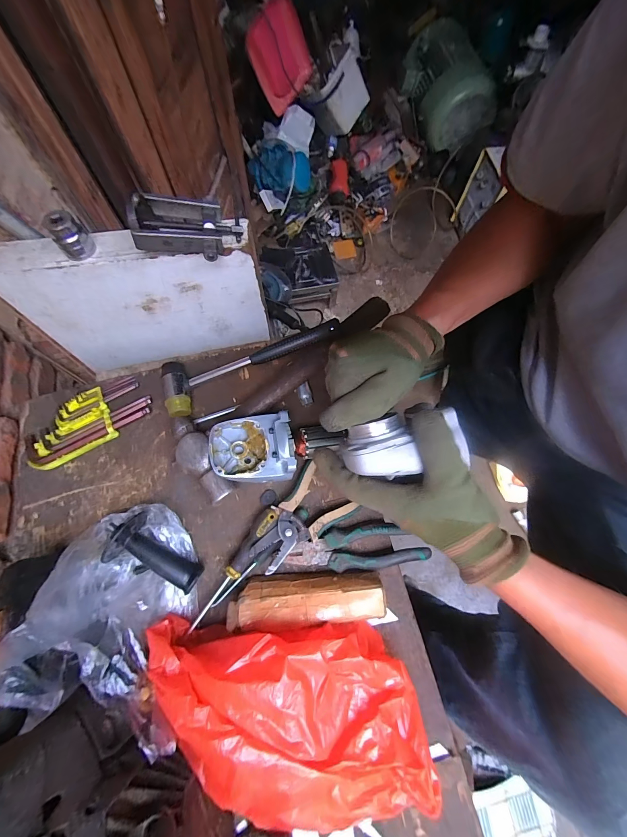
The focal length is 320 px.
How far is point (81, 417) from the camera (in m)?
0.454
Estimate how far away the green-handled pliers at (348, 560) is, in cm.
40.3
